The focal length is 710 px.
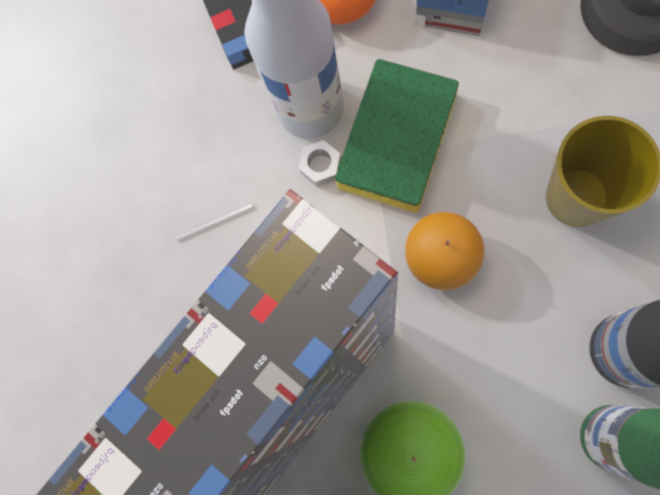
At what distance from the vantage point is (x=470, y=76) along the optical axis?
620 mm

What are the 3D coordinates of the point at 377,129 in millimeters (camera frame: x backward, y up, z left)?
(-586, 97, -40)

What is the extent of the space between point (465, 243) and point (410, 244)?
1.66 inches

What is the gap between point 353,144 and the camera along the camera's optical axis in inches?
23.06

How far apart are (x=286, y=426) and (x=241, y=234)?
316mm

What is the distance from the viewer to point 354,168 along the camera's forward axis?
22.90 inches

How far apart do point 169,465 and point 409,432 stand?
26.2 cm

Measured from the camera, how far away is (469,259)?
537 mm

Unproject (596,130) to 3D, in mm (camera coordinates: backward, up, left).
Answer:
(-525, 86, -196)

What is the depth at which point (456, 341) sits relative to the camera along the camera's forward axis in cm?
57.7

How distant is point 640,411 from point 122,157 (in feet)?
1.514

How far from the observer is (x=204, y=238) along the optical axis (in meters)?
0.611

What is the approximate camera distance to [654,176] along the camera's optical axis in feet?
1.649

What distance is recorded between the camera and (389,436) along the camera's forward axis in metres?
0.503

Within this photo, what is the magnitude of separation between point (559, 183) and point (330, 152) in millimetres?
189

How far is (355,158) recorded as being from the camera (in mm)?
583

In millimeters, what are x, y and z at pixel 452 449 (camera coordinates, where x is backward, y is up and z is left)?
(-502, -142, -86)
